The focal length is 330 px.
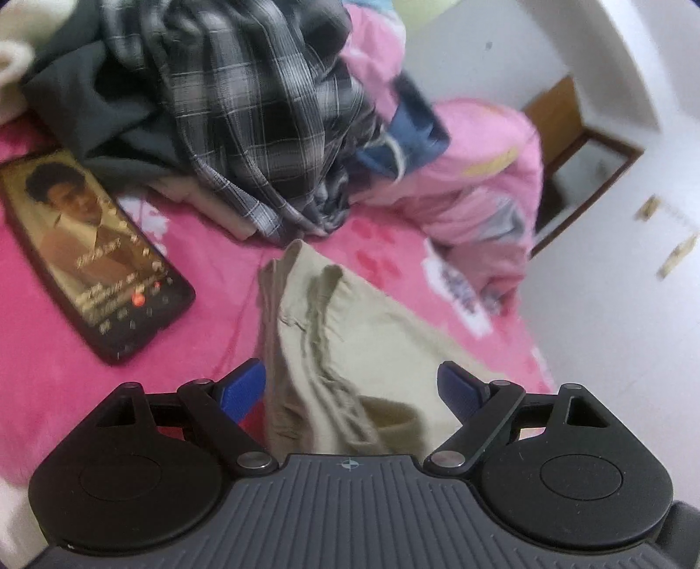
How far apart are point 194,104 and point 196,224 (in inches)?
3.55

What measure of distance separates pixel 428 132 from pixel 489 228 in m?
0.33

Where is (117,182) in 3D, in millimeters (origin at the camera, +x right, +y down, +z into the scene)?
(-158, -71, 172)

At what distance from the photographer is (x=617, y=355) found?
52.56 inches

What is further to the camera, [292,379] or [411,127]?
[411,127]

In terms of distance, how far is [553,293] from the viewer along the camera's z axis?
1.92 metres

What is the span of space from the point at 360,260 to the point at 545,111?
8.712 ft

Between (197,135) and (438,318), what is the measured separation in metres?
0.43

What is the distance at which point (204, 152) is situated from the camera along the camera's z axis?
0.20m

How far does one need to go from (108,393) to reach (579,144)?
3617 millimetres

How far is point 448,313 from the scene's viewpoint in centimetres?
54.7

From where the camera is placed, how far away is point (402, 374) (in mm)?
241

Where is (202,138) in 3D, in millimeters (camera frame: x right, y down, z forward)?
(-102, -103, 192)

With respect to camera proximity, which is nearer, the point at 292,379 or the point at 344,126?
the point at 292,379

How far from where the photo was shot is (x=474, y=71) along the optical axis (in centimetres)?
213.2

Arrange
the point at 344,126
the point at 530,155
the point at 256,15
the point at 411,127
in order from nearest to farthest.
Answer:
the point at 256,15
the point at 344,126
the point at 411,127
the point at 530,155

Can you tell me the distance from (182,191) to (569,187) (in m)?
3.50

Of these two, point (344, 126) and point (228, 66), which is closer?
point (228, 66)

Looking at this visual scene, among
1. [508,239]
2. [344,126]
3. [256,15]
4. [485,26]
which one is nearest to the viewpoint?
[256,15]

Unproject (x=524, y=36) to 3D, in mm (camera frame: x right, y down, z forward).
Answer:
(1470, -2136, 1858)

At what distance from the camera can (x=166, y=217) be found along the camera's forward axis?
0.20m

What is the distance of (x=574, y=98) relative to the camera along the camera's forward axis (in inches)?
76.12

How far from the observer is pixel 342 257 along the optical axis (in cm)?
39.3
